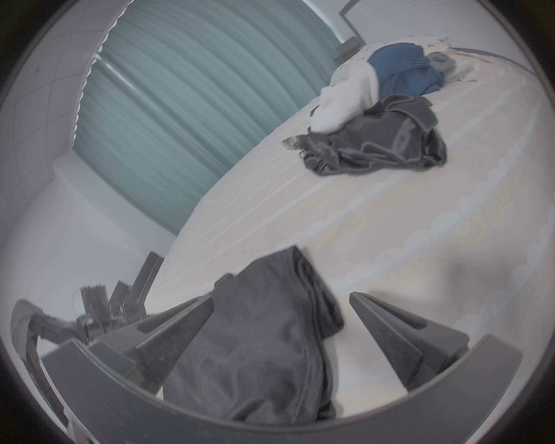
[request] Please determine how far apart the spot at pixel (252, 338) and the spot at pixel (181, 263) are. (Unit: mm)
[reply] 539
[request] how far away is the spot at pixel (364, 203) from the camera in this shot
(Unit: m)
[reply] 0.155
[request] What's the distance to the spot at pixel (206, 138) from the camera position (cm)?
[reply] 132.0
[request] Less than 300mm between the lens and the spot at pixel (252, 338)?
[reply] yep
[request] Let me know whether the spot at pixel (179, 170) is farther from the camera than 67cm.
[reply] yep
